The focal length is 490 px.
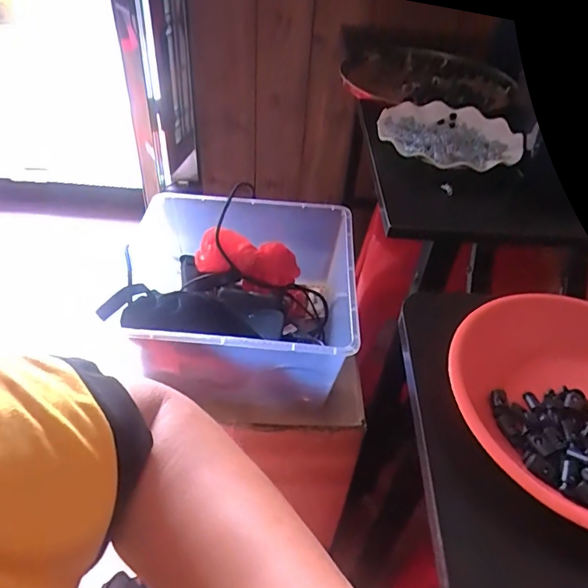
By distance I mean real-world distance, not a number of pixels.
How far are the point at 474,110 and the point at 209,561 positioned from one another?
66.6 centimetres

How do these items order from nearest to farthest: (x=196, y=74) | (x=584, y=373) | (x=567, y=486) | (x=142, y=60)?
(x=567, y=486) → (x=584, y=373) → (x=142, y=60) → (x=196, y=74)

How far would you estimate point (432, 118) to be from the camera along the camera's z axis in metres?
0.686

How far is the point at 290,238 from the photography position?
0.802 metres

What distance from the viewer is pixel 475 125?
0.670 metres

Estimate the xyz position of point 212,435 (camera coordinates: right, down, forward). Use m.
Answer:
(-0.047, 0.081, 0.280)

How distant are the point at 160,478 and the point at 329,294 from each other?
0.568m

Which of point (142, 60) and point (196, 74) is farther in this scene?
point (196, 74)

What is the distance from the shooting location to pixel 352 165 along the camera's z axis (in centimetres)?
128.7

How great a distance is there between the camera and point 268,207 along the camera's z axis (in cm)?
75.7

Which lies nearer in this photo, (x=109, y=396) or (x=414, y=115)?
(x=109, y=396)

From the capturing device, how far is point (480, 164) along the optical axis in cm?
57.1

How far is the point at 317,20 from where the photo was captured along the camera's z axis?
121.1 centimetres

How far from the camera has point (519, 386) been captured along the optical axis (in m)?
0.354

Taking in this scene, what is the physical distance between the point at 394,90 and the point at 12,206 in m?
1.584

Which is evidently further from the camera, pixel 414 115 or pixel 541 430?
pixel 414 115

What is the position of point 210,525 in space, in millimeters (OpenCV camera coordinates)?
(-40, 111, 233)

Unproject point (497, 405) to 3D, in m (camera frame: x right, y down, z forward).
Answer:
(0.143, 0.078, 0.342)

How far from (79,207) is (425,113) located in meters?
1.527

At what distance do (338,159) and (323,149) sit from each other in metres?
0.066

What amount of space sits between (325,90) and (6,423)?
1.354 m

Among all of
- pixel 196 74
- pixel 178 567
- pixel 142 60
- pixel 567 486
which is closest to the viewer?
pixel 178 567

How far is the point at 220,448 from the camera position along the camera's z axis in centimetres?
27.1
